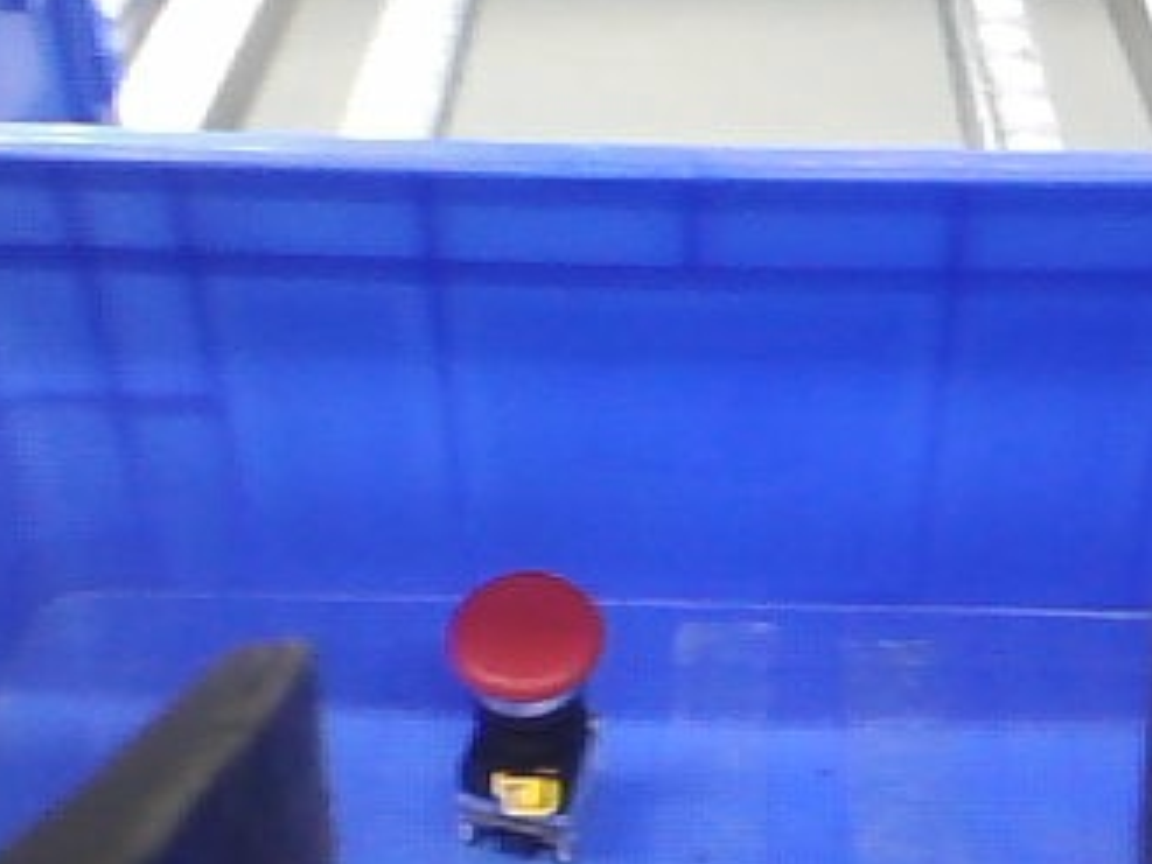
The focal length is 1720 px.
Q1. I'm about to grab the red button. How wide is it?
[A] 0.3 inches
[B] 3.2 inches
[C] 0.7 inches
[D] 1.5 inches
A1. D

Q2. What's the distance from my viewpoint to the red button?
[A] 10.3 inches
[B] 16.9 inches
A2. B

